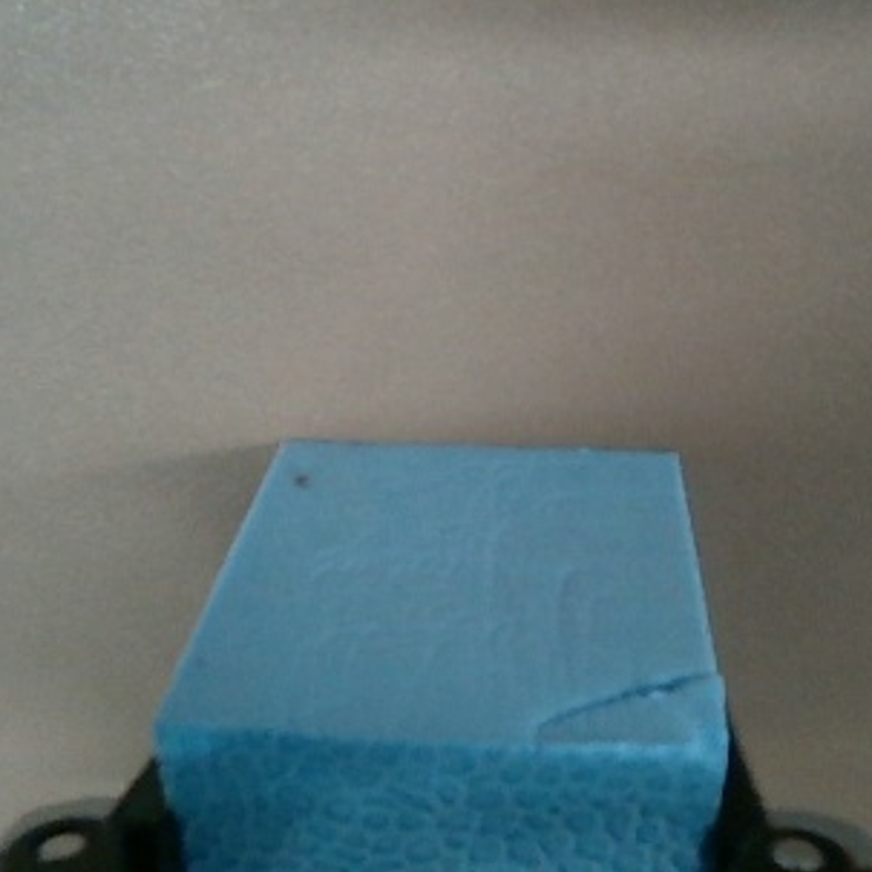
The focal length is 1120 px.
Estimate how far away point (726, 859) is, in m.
0.12
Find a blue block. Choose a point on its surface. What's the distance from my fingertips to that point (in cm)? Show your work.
Where the fingertips would meet: at (459, 788), depth ≈ 16.4 cm
Blue block: at (441, 726), depth ≈ 11.7 cm
Ahead = object depth − fingertip depth = 11.7 − 16.4 = -4.7 cm
Right of the fingertips ≈ 0.1 cm
Down from the fingertips ≈ -2.4 cm
Total distance = √(ahead² + right² + down²) = √((-4.7)² + 0.1² + (-2.4)²) = 5.3 cm
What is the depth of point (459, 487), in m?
0.15
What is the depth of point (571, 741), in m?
0.12
